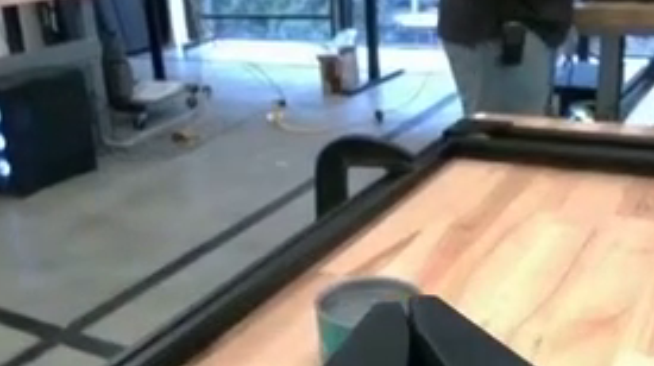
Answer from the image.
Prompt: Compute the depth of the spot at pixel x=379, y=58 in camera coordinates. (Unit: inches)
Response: 205.9 in

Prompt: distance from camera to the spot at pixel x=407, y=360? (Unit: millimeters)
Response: 84 mm

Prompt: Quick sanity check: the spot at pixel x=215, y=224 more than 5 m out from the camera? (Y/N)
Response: N

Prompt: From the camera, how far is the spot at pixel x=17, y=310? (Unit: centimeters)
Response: 244.4 cm

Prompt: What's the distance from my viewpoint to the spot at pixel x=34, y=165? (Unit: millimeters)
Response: 3513 mm

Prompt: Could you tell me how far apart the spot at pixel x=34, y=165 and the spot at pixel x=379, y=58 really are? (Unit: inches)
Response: 99.3 in

